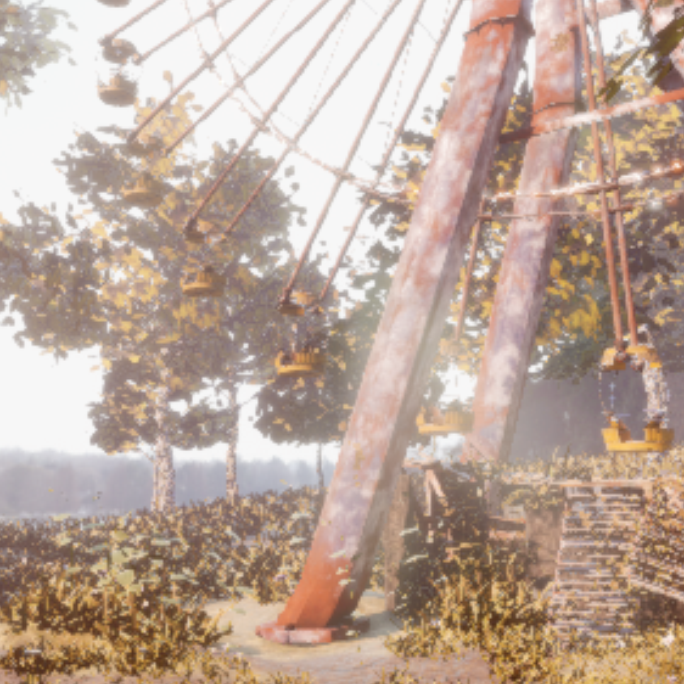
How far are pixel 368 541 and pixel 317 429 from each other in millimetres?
25015

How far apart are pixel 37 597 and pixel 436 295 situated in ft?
43.0

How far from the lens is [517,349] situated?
84.7 feet

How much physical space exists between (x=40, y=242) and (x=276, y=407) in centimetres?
2115

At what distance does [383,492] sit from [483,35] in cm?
1237

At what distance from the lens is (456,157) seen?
2001cm

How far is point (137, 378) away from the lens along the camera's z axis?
58724 mm

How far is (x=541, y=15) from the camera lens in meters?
25.7

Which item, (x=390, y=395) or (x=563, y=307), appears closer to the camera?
(x=390, y=395)

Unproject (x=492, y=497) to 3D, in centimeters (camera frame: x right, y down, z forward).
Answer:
(499, 488, 2643)

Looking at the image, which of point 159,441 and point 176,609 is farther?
point 159,441

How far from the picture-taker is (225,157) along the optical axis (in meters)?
56.9

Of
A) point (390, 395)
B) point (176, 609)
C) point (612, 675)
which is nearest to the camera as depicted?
point (612, 675)

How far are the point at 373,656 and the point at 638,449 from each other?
8344mm

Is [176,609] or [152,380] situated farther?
[152,380]

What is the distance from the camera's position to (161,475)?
5827 cm

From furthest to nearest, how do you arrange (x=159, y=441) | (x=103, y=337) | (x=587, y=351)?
1. (x=159, y=441)
2. (x=103, y=337)
3. (x=587, y=351)

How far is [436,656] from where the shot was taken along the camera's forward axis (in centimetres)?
1563

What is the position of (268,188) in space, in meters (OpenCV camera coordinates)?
(-5.96, -13.01, 63.11)

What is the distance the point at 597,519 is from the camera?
18527 mm

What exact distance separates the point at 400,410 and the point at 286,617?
5.63 meters

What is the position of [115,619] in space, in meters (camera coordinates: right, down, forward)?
(-5.20, 6.20, 19.13)

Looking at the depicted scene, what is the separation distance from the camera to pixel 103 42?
32.9 metres
